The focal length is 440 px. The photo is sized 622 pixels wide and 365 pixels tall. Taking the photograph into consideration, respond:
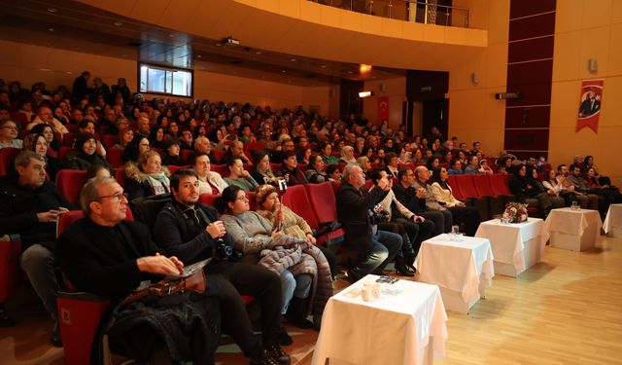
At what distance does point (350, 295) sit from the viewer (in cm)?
206

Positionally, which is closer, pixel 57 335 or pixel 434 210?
pixel 57 335

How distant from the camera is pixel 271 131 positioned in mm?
8031

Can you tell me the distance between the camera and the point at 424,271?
11.0 ft

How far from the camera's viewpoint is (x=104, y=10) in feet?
21.9

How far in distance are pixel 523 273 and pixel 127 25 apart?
728 centimetres

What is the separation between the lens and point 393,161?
597cm

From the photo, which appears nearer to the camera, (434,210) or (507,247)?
(507,247)

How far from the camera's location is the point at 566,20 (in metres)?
9.11

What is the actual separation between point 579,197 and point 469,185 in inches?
74.1

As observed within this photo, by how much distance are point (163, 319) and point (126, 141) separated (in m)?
3.30

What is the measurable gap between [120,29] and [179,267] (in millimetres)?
7456

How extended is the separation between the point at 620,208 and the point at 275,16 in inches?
242

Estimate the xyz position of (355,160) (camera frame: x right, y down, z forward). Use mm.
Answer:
(630, -319, 6293)

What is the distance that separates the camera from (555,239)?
541 cm

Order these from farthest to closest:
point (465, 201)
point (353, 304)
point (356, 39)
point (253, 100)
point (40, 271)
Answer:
point (253, 100)
point (356, 39)
point (465, 201)
point (40, 271)
point (353, 304)

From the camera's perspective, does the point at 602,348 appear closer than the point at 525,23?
Yes

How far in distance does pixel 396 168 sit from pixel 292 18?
3644 millimetres

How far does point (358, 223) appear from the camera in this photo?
3.48m

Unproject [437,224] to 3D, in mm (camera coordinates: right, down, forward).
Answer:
(1302, 429, 4531)

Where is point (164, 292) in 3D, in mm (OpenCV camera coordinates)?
(-604, 454, 1824)

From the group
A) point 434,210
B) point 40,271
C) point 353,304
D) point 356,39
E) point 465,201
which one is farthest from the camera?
point 356,39

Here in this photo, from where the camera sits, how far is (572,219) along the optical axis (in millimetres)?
5234
